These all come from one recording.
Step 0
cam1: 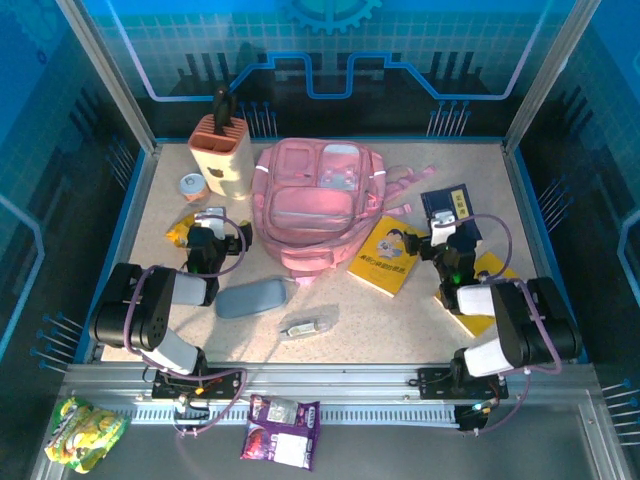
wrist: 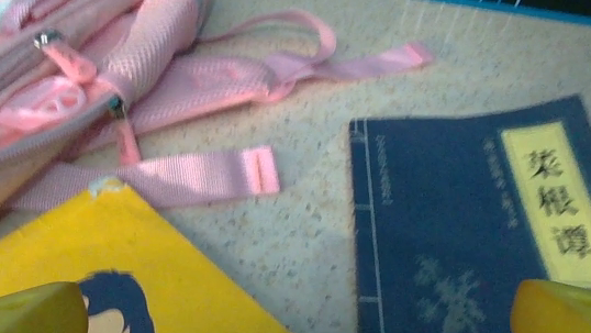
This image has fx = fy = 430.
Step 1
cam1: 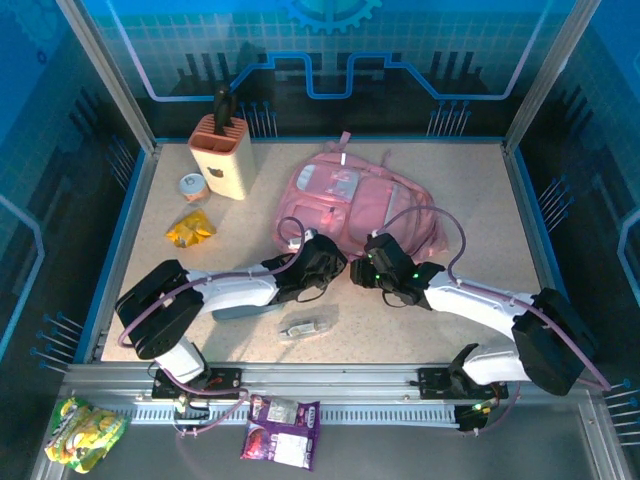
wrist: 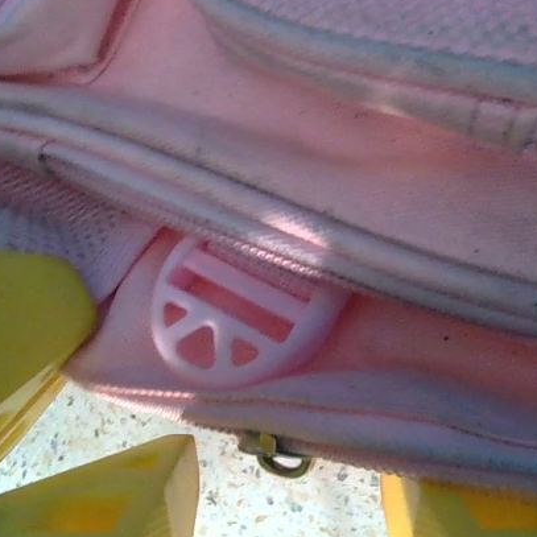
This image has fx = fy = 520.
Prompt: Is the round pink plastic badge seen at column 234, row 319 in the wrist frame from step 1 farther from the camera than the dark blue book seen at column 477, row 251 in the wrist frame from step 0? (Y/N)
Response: N.

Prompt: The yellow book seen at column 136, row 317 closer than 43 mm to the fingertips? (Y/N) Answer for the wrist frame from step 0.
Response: N.

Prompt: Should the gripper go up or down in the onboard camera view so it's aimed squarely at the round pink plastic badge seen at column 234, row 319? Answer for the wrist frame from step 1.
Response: Up.

